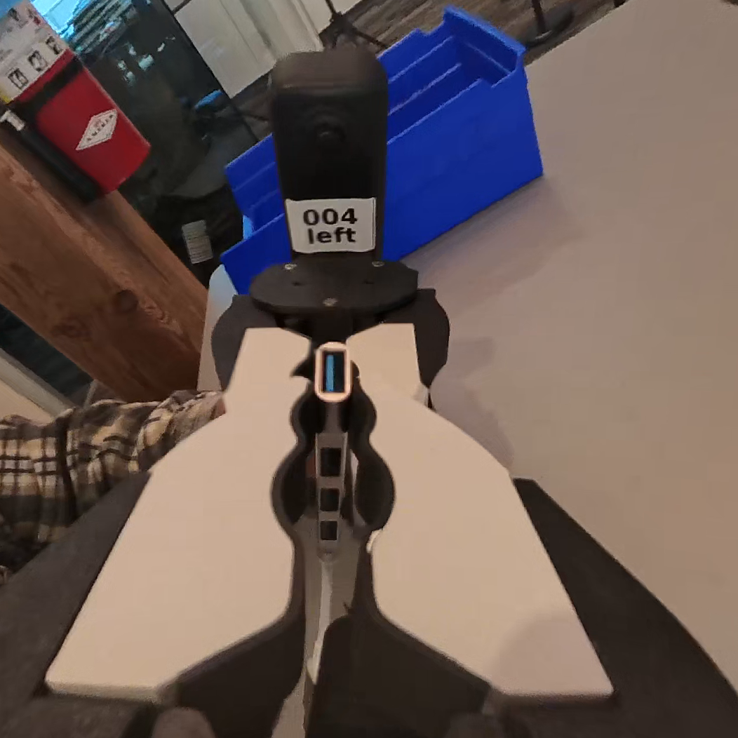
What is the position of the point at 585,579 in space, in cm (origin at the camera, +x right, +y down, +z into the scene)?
(2.9, 3.0, 7.6)

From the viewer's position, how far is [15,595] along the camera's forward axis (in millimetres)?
67

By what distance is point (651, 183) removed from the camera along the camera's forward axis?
0.440 meters

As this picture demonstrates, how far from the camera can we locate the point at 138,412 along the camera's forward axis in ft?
1.356

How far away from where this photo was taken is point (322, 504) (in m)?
0.157

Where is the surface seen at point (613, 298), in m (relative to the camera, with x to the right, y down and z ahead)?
(0.155, -0.041, 0.383)

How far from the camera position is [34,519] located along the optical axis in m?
0.395

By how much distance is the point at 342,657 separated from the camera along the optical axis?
0.827 feet

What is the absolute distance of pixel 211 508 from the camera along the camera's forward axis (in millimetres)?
84

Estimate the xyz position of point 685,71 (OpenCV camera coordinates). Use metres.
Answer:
(0.256, -0.238, 0.514)

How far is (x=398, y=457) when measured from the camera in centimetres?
9.9

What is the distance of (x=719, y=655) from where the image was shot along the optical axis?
226 mm
